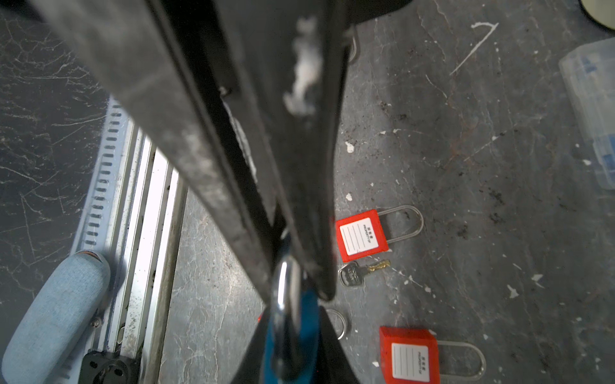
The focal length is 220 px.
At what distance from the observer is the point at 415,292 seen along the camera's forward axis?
0.21 m

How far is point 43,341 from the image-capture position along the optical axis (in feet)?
0.79

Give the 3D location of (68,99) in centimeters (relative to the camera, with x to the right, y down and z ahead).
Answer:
(-32.8, -12.6, 31.6)

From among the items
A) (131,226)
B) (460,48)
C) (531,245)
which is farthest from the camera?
(131,226)

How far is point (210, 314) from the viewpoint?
24.8 centimetres

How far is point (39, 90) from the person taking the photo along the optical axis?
0.33 meters

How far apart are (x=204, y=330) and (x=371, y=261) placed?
0.656ft

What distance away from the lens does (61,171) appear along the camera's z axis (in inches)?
11.93

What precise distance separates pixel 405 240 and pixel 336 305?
0.10 meters

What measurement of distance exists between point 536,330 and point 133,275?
1.414 ft

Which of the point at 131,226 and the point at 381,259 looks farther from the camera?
the point at 131,226

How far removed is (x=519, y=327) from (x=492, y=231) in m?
0.08

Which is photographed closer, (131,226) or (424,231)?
(424,231)

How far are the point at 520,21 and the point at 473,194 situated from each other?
17.8 cm

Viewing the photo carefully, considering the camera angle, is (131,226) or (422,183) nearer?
(422,183)

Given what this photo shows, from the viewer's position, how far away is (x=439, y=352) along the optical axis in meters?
0.21

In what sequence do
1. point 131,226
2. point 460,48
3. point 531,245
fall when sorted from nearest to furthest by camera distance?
point 531,245, point 460,48, point 131,226

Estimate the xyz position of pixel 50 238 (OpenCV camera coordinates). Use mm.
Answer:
(-331, 61, 294)

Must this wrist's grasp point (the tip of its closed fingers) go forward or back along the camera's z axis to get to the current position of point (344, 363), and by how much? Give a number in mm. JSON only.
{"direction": "back", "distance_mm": 34}

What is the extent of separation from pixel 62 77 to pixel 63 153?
0.368 ft

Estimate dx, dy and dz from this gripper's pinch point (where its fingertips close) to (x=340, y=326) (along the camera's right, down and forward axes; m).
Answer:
(0.050, 0.080, 0.128)

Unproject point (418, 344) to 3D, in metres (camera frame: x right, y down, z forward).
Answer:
(0.111, 0.128, 0.193)

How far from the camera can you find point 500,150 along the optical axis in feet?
0.71

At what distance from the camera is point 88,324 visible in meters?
0.27

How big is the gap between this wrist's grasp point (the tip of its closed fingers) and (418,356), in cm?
17.1

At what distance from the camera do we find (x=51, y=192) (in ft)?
0.99

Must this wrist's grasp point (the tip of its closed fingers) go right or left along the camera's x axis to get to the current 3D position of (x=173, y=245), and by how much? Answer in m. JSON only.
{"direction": "left", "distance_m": 0.148}
